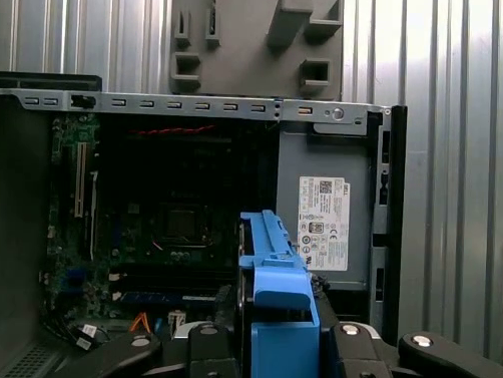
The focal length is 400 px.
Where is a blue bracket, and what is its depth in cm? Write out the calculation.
Position in the image: (284, 346)
Edge pixels: (253, 299), (312, 293)
Size in pixels = √((312 - 253)² + (299 - 293)²) = 59 px
Real size ≈ 1.8 cm
Distance = focal length × real size / size in pixels = 400 × 1.8 / 59 = 12.2 cm
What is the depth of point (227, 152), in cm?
46.6
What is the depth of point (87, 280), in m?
0.459
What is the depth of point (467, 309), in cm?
49.1
